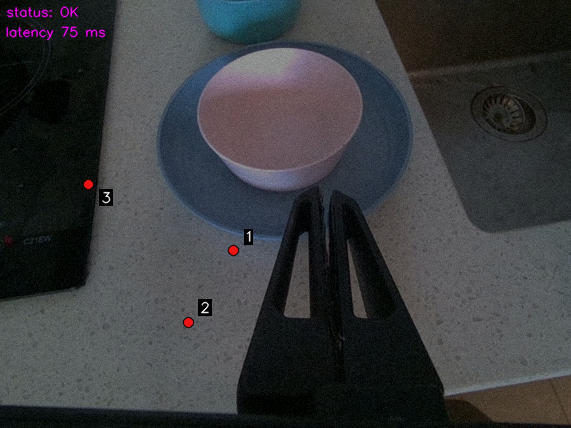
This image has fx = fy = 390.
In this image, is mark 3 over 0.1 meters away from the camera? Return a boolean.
true
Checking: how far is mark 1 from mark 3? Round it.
0.13 meters
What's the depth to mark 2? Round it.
0.25 meters
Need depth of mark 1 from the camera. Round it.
0.27 meters
